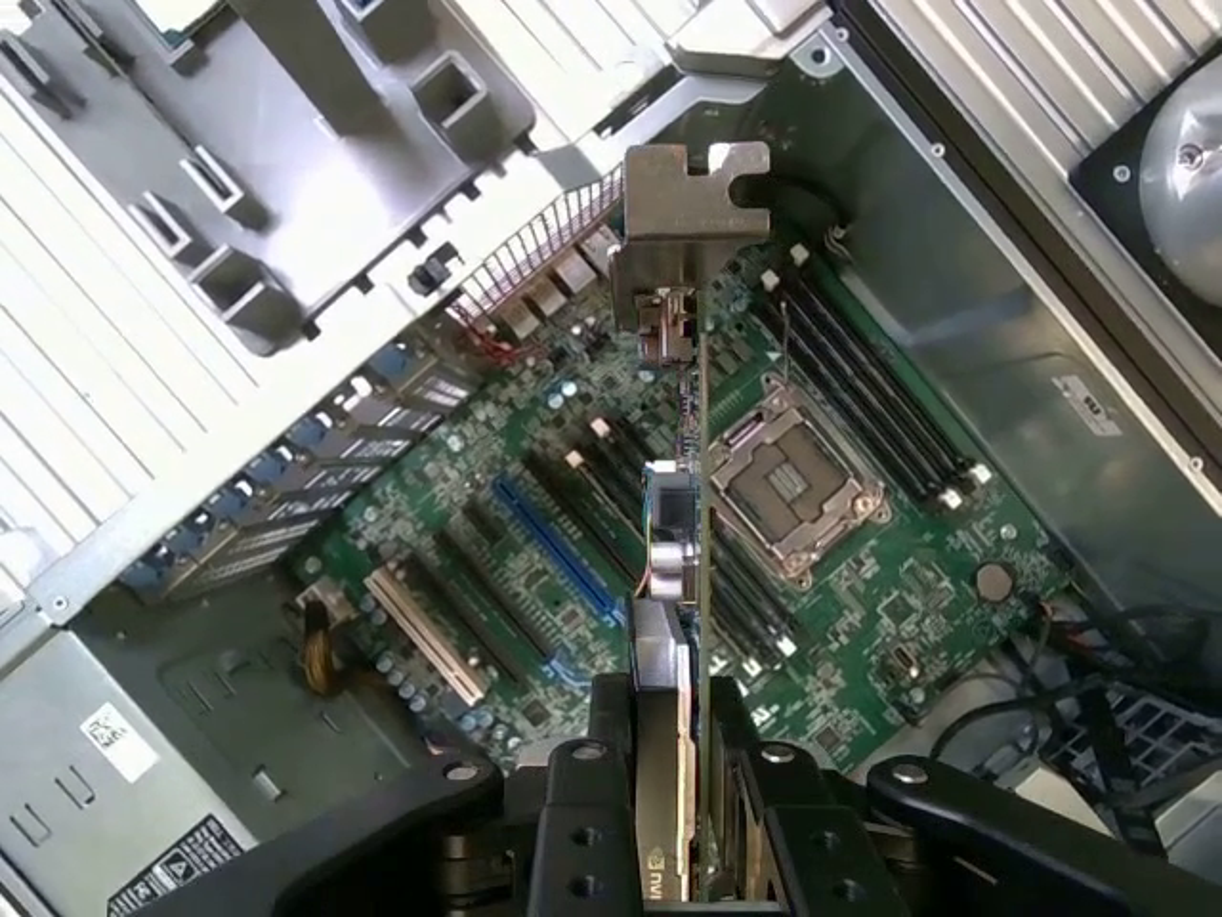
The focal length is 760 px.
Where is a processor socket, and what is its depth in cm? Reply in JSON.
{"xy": [795, 486], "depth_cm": 39.9}
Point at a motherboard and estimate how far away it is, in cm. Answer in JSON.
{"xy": [871, 574], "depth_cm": 40.2}
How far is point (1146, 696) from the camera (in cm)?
39.0
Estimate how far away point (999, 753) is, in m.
0.41
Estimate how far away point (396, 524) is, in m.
0.40
